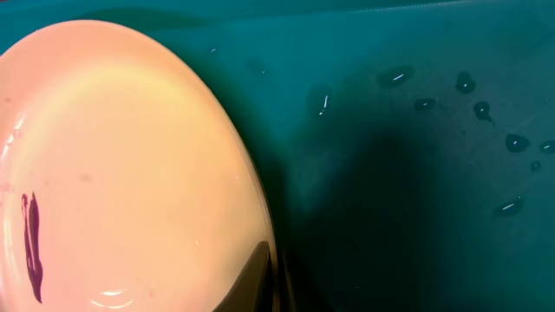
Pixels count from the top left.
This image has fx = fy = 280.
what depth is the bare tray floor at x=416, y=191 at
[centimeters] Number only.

8.5

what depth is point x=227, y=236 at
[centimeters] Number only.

10.3

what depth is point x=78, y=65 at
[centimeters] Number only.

13.2

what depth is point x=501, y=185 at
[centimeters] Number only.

7.8

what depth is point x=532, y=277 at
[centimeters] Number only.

7.5

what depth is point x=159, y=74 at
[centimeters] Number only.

11.7

